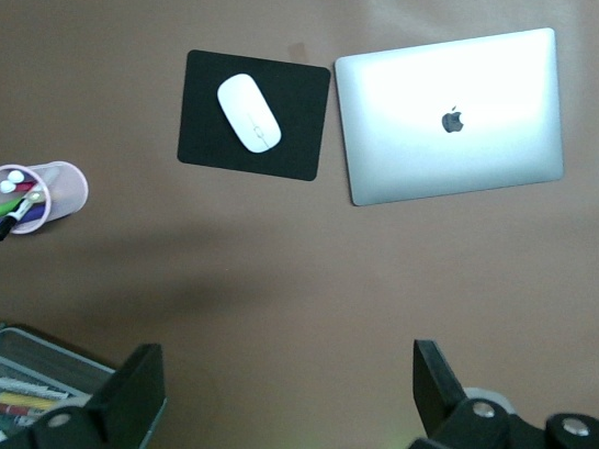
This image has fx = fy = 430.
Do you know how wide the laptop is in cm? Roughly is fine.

21 cm

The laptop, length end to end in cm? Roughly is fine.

30 cm

